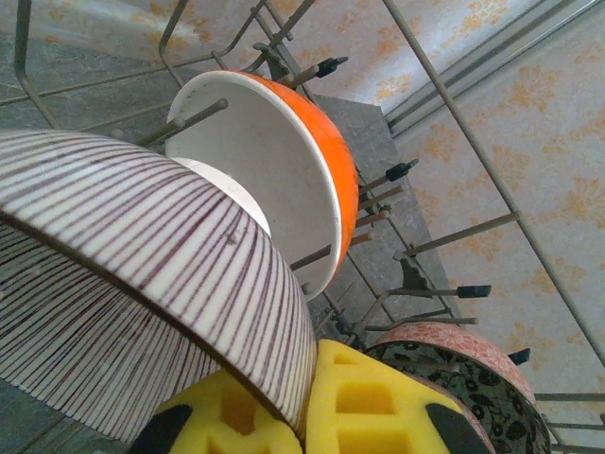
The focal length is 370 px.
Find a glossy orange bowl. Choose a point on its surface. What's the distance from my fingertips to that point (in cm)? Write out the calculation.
Where the fingertips would meet: pixel (307, 363), depth: about 9.3 cm
Glossy orange bowl: pixel (271, 141), depth: about 15.6 cm
Ahead = object depth - fingertip depth = 15.6 - 9.3 = 6.3 cm
Right of the fingertips: about -1.5 cm
Down from the fingertips: about -7.0 cm
Straight-line distance = sqrt(ahead^2 + right^2 + down^2) = sqrt(6.3^2 + (-1.5)^2 + (-7.0)^2) = 9.5 cm
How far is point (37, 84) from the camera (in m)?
0.23
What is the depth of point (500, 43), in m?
0.42
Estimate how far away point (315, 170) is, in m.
0.14
